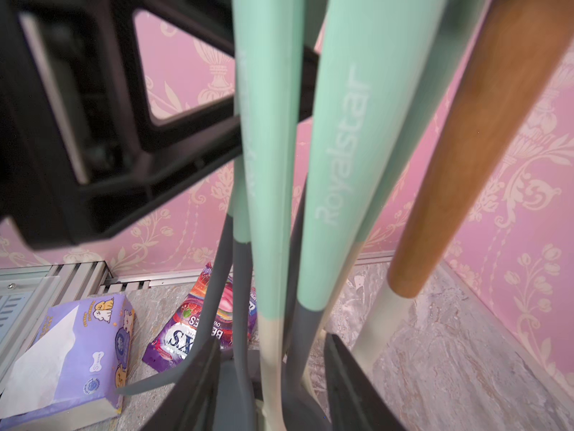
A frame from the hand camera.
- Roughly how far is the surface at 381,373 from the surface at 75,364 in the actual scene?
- Around 404 millimetres
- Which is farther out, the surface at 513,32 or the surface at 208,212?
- The surface at 208,212
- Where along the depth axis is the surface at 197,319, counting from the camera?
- Around 357 millimetres
